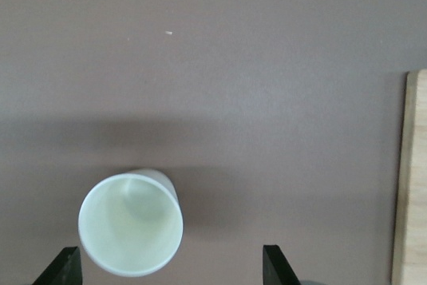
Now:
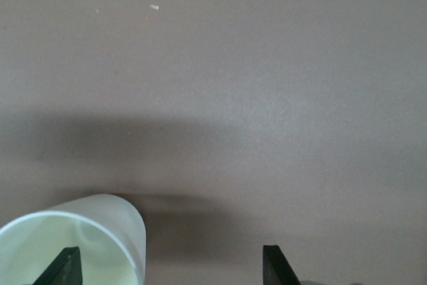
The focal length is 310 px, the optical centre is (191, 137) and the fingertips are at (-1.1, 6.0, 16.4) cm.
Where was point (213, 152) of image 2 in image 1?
[219, 133]
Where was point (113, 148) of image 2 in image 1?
[147, 136]
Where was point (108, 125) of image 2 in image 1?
[143, 121]
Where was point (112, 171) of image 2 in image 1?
[148, 152]
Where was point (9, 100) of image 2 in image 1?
[70, 108]
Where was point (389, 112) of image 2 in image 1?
[344, 94]
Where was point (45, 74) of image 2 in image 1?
[95, 87]
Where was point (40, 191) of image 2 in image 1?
[98, 170]
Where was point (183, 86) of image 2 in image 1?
[194, 88]
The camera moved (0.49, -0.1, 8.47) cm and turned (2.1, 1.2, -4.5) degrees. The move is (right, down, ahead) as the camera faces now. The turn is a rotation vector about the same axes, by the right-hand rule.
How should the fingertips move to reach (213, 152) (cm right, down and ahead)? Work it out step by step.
Same point in image 1: (219, 133)
Lens distortion: small
With the camera's turn undone = (219, 133) rotated by (-2.1, -1.2, 4.5) degrees = (212, 146)
Shift in y = 146 - 152 = -6 px, too small to triangulate
Estimated depth ≈ 21.3 cm
Right of the camera = (x - centre x) × depth / focal length = (213 - 191) × 21.3 / 310 = 1.5 cm
Down from the camera = (y - centre y) × depth / focal length = (152 - 137) × 21.3 / 310 = 1.0 cm
Offset = (right, down, depth) - fingertips = (1.5, 1.0, 21.3) - (-1.1, 6.0, 16.4) = (2.6, -5.0, 4.9) cm
Between the fingers? no
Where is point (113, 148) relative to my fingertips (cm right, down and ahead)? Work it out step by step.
Same point in image 1: (147, 136)
Lens distortion: small
With the camera's turn undone = (147, 136) rotated by (-2.1, -1.2, 4.5) degrees = (140, 144)
Shift in x = 140 - 113 = 27 px
Pixels from centre = 140 - 191 = -51 px
Depth = (focal length × move right - pixels from centre × move ahead) / shift = (310 × 0.49 - (-51) × 8.47) / 27 = (151.9 - (-431.97)) / 27 = 583.87 / 27 = 21.6 cm
Right of the camera = (x - centre x) × depth / focal length = (113 - 191) × 21.6 / 310 = -5.4 cm
Down from the camera = (y - centre y) × depth / focal length = (148 - 137) × 21.6 / 310 = 0.8 cm
Offset = (right, down, depth) - fingertips = (-5.4, 0.8, 21.6) - (-1.1, 6.0, 16.4) = (-4.3, -5.2, 5.2) cm
Between the fingers? no
